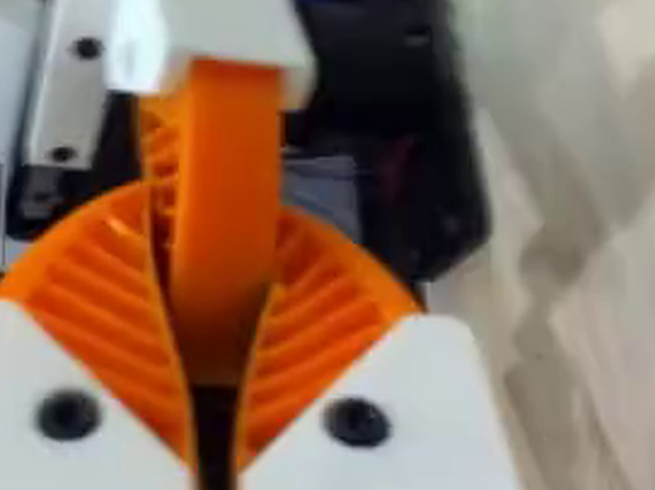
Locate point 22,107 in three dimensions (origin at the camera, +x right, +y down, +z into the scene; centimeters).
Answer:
(-9.6, -4.4, 26.8)

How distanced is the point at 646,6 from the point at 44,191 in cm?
20.8

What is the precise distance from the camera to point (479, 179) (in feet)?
1.324

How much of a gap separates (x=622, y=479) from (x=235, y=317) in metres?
0.200

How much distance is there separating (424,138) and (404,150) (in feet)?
0.075

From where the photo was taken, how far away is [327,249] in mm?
176

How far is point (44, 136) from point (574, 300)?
7.99 inches

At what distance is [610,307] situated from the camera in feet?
1.075

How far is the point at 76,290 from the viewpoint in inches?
6.40

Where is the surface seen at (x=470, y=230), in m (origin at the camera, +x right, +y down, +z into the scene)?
(0.060, -0.007, 0.396)

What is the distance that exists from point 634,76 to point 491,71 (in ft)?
0.300

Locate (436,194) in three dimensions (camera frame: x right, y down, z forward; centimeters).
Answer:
(4.9, -2.4, 42.3)

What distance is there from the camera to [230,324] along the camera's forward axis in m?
0.173

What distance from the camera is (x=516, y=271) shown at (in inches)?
15.06

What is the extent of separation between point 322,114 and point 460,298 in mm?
106

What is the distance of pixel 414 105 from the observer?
0.426 m

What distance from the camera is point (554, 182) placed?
35.7 centimetres

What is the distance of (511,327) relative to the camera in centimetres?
38.7
